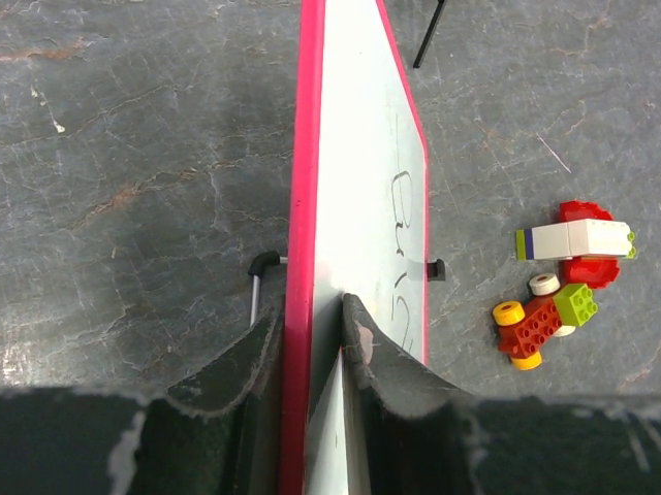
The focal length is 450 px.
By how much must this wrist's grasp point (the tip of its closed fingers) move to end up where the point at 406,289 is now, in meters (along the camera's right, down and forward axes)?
(0.050, 0.006, 0.116)

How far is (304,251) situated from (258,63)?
27.8cm

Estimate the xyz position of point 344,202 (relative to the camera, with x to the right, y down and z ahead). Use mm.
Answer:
(4, -15, 146)

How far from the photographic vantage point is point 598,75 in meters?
0.585

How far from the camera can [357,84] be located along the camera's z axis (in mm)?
164

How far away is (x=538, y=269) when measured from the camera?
1.584 ft

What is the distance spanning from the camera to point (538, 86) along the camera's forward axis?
51.9 cm

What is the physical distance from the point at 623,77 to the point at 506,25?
0.233m

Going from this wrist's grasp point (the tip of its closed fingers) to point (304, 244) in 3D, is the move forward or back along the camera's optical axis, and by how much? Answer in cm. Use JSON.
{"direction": "back", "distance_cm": 3.3}

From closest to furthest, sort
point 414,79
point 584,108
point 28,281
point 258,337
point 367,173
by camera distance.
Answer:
1. point 258,337
2. point 367,173
3. point 28,281
4. point 414,79
5. point 584,108

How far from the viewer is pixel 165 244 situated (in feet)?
0.978

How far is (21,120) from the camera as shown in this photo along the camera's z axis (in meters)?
0.265

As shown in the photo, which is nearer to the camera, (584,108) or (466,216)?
(466,216)

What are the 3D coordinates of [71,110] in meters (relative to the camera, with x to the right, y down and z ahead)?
(-0.165, -0.087, 0.279)

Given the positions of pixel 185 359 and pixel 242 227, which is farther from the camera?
pixel 242 227

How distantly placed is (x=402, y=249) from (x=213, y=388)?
19.4cm

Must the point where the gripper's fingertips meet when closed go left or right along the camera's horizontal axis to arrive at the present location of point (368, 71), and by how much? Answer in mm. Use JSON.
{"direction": "right", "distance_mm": 21}

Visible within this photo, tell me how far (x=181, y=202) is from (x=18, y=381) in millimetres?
144

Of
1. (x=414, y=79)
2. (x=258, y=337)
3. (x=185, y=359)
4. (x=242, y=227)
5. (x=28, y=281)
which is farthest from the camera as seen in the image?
(x=414, y=79)

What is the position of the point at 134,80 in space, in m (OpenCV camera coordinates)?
(-0.134, -0.114, 0.300)

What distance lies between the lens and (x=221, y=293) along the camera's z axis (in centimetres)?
31.3

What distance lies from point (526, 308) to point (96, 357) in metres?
0.385

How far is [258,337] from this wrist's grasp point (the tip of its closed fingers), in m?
0.047

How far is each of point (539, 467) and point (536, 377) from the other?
19.30 inches

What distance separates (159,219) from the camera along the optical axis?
11.73 inches

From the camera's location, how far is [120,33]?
0.299 meters

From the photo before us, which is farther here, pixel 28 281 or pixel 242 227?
pixel 242 227
